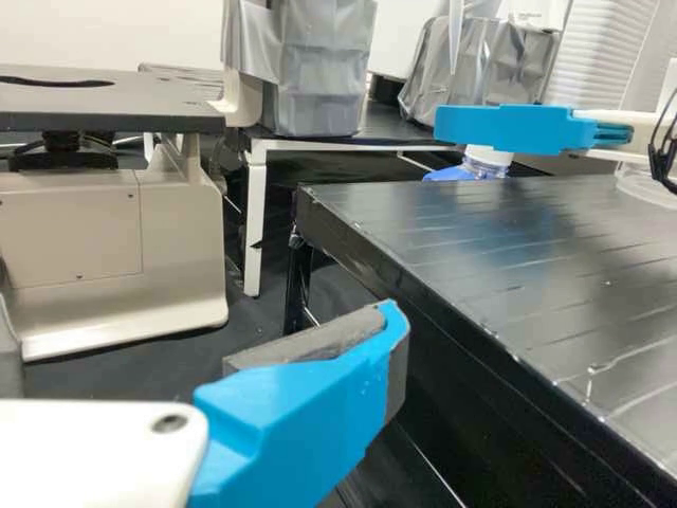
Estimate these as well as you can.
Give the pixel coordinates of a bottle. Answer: (x=481, y=163)
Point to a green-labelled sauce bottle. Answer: not in this picture
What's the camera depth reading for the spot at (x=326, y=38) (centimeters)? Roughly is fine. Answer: 37cm
